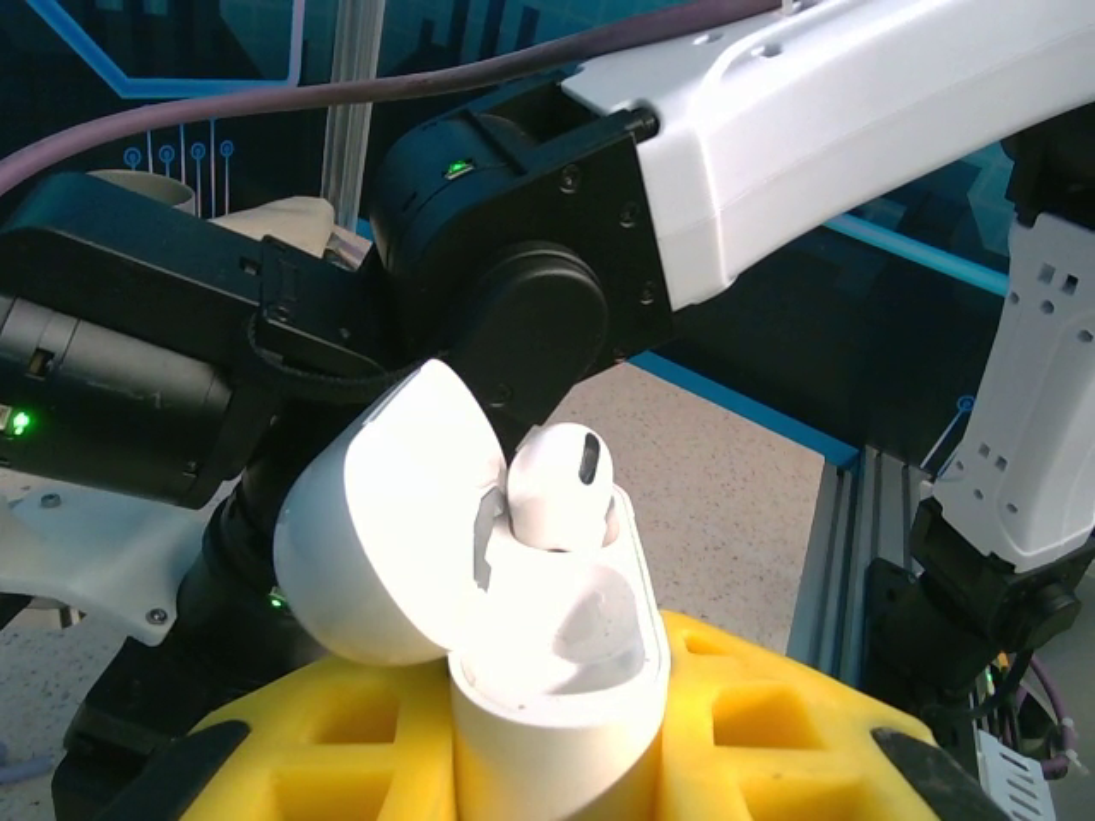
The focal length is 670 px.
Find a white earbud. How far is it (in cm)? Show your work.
Position in the image: (560, 471)
Opposite edges: (507, 487), (611, 487)
Size in the image = 611 - 507 = 104 px
Real size ~ 1.4 cm
Depth = focal length * real size / size in the image = 670 * 1.4 / 104 = 9.0 cm
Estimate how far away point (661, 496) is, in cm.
55.6
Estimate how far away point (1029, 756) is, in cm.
43.2
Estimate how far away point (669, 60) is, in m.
0.164
